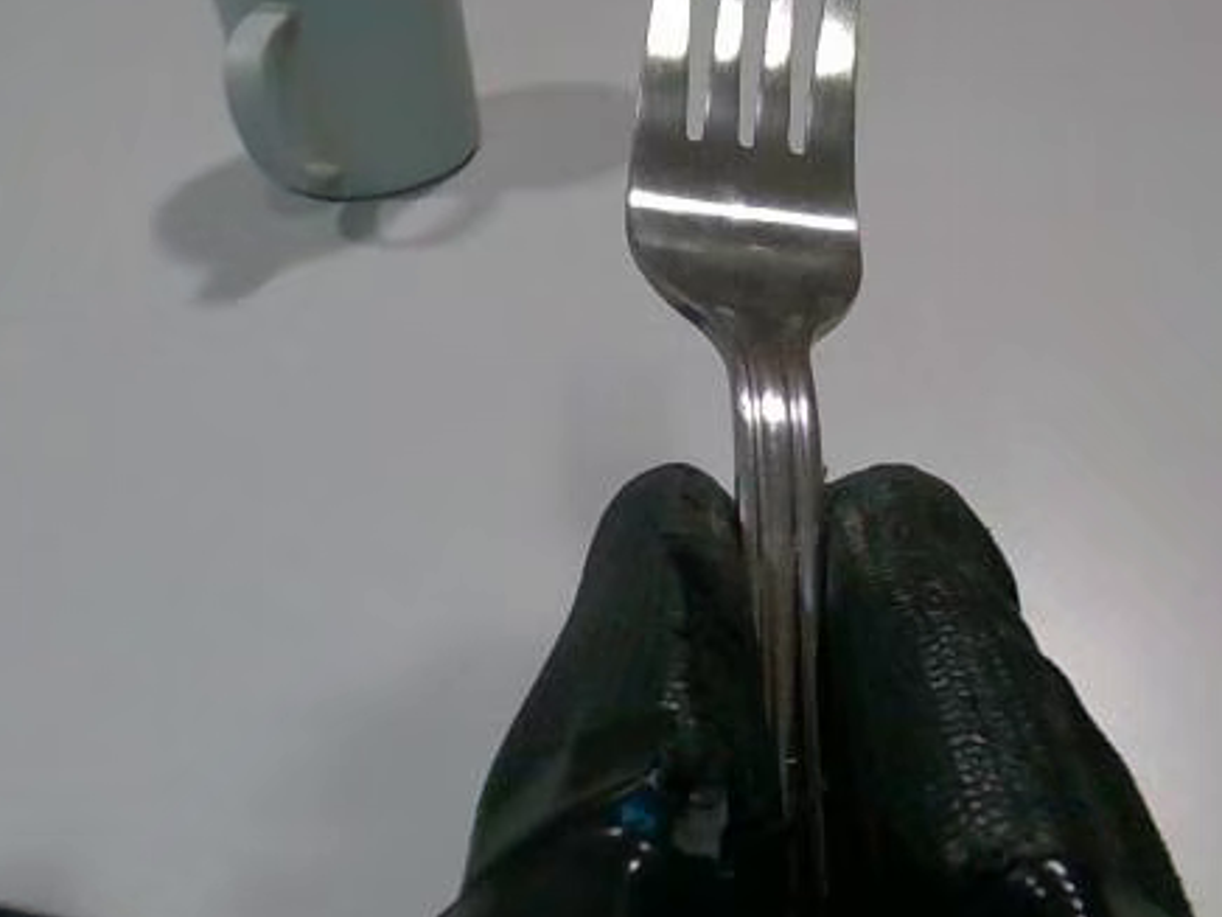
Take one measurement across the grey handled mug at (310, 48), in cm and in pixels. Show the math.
True span ≈ 7.5 cm
Opposite edges: (224, 59), (463, 30)
Span in the image = sqrt((463 - 224)^2 + (59 - 30)^2) = 241 px
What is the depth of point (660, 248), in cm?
11.8
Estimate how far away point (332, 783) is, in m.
0.214
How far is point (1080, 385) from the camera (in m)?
0.286
